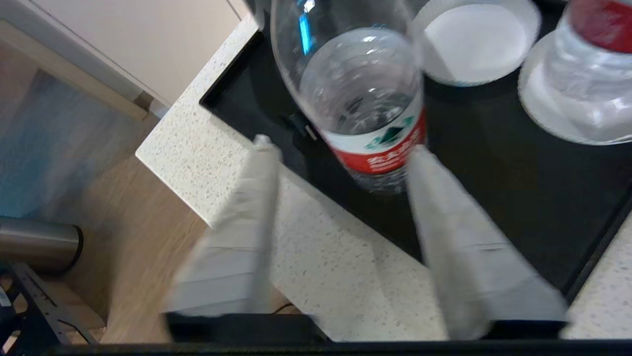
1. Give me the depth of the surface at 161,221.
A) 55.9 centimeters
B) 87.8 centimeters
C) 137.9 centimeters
C
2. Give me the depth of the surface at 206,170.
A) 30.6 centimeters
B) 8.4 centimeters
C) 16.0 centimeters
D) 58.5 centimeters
A
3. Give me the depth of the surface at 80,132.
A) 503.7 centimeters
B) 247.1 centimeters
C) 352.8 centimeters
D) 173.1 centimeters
D
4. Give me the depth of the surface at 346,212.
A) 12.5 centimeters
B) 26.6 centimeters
B
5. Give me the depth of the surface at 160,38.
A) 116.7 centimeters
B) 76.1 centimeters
A
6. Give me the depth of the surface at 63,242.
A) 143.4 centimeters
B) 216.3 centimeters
A
